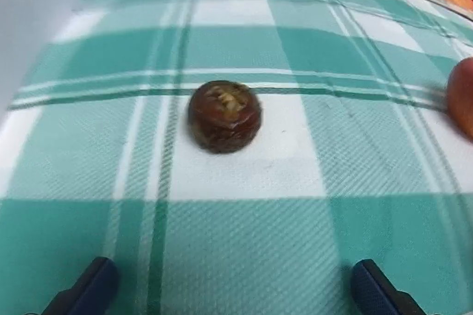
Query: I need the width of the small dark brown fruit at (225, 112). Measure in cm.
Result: ~3.7 cm
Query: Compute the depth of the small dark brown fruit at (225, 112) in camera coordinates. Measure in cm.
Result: ~13.7 cm
